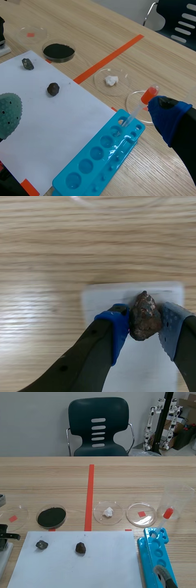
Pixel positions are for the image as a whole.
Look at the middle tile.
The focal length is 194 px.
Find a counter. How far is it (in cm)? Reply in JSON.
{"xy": [27, 288], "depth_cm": 12.4}
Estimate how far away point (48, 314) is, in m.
0.133
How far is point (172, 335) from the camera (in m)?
0.116
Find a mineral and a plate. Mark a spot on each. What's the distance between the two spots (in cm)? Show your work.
Mineral: pixel (144, 315), depth ≈ 11.9 cm
Plate: pixel (137, 379), depth ≈ 13.8 cm
Gap across the image ≈ 4.6 cm
Depth gap = 13.8 - 11.9 = 1.9 cm
Straight-line distance = √(gap across the image² + depth gap²) = √(4.6² + 1.9²) = 5.0 cm
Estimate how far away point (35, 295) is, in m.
0.126
